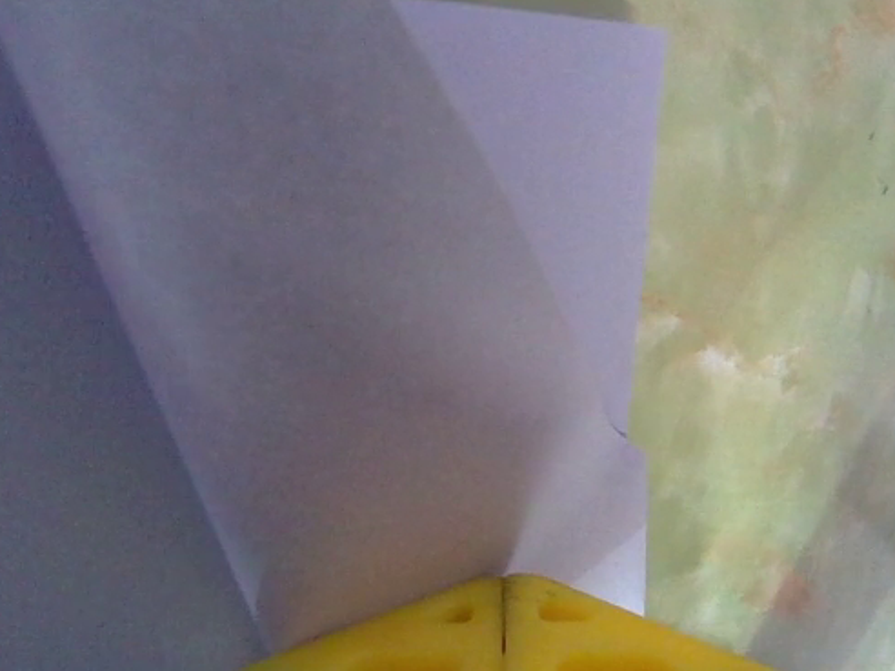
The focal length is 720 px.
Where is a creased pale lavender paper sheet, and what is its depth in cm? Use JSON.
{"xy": [373, 384], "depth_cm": 7.2}
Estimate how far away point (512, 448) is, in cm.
8.8
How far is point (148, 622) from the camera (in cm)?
6.3
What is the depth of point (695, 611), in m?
0.138
